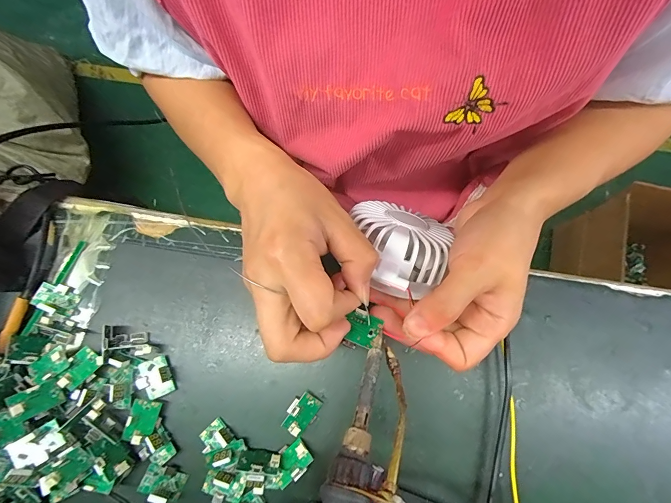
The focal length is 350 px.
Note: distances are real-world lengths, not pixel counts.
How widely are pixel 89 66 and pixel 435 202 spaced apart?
1160 millimetres

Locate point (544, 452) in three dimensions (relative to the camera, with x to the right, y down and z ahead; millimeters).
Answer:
(169, 163, 283)

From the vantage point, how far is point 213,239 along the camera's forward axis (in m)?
0.32

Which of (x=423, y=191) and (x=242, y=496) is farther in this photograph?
(x=423, y=191)

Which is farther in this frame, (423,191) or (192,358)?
(423,191)

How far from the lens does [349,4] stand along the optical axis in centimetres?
20.7

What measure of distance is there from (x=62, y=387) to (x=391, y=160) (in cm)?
31.3

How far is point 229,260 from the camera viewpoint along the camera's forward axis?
31.2 cm

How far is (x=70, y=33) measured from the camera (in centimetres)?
113.3

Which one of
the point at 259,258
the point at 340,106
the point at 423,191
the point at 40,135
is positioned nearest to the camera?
the point at 259,258

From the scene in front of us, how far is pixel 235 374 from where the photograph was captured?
0.29 meters

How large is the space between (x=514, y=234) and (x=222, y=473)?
0.27 metres

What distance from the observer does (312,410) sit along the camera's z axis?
0.917 ft

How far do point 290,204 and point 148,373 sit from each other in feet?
0.64

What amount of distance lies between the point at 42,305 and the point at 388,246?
10.81 inches

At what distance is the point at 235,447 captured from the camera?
268mm

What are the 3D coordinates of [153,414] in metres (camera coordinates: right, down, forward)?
(-0.142, 0.128, 0.273)

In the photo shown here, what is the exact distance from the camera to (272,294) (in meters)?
0.19

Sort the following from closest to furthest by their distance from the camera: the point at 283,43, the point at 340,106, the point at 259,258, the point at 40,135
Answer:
the point at 259,258 → the point at 283,43 → the point at 340,106 → the point at 40,135

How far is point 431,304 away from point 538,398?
0.563 ft

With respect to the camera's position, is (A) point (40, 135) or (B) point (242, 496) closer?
(B) point (242, 496)

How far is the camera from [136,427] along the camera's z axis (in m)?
0.27

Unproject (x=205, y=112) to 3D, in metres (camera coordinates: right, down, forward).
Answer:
(-0.097, -0.104, 0.261)
